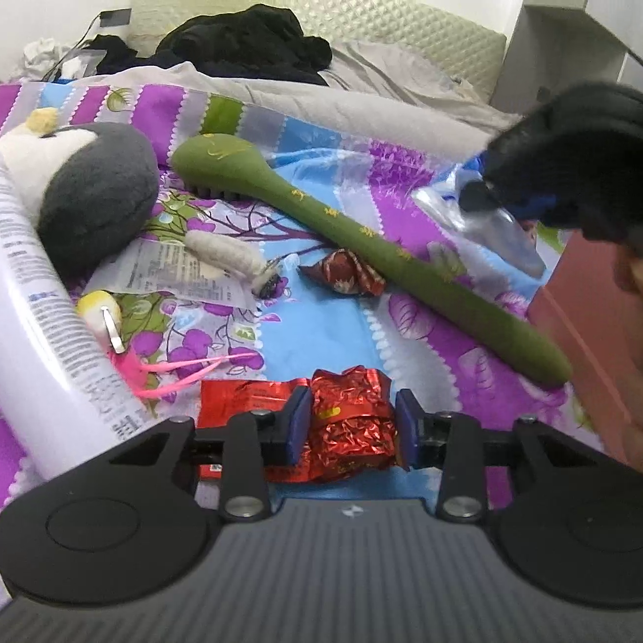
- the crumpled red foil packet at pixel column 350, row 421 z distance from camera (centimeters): 13.6
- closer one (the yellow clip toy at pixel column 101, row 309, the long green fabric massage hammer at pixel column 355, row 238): yellow clip toy
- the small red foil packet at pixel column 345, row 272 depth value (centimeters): 28.6
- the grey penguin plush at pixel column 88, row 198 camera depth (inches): 7.3
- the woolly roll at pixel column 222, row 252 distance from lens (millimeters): 259
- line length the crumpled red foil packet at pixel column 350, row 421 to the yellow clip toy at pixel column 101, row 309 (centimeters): 16.0
